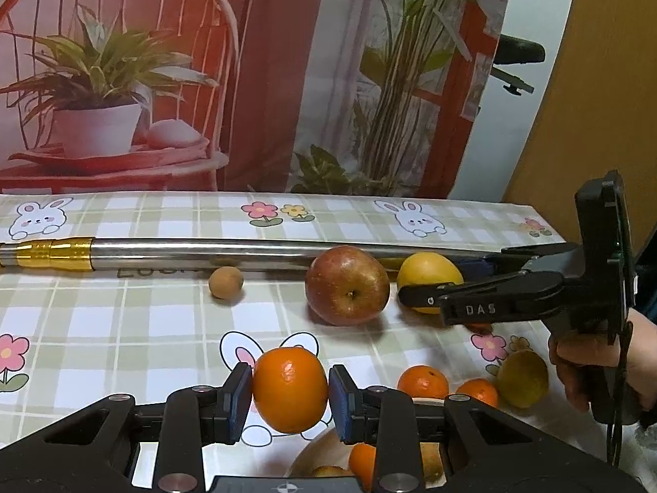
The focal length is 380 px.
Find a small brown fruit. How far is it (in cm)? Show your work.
Position in the image: (225, 283)
Endpoints: (225, 266), (225, 302)
Span in pixels = 302 - 266 = 36 px
Real span ~ 2.7 cm
Distance from the camera = focal length * real span / span in pixels = 380 * 2.7 / 36 = 28.5 cm
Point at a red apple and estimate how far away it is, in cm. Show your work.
Position in the image: (347, 286)
Endpoints: (305, 288), (389, 283)
Span in pixels = sqrt((389 - 305)**2 + (288 - 283)**2) = 84 px
Real span ~ 6.0 cm
Distance from the camera = focal length * real span / span in pixels = 380 * 6.0 / 84 = 27.1 cm
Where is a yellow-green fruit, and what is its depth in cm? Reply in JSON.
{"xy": [521, 377], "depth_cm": 22.3}
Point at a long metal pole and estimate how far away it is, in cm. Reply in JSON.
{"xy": [205, 255], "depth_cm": 28.8}
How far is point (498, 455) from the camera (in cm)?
6.1
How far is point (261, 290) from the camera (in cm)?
29.4
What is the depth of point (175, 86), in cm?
45.5
